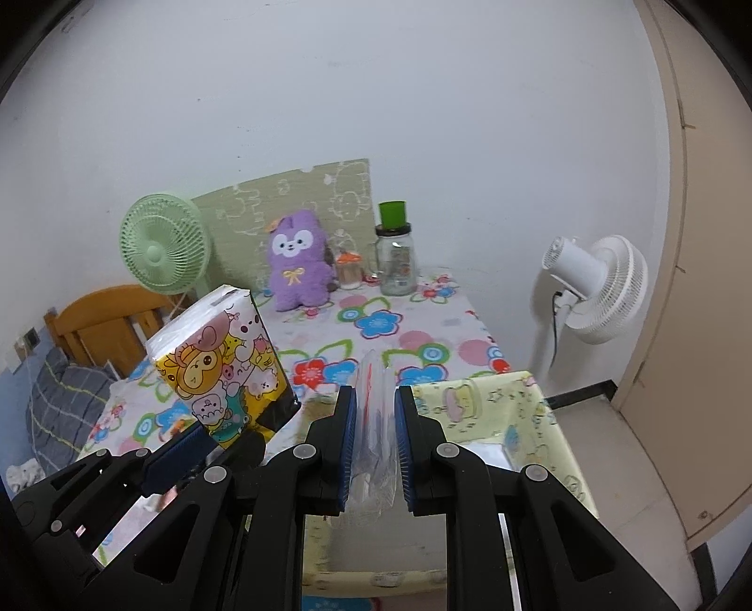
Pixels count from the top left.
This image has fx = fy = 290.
object width the purple plush: 0.118 m
depth to the purple plush: 0.566 m
the white fan depth from viewpoint: 0.508 m
the green lid near [393, 213] → the purple plush near [299, 278] length: 0.226 m
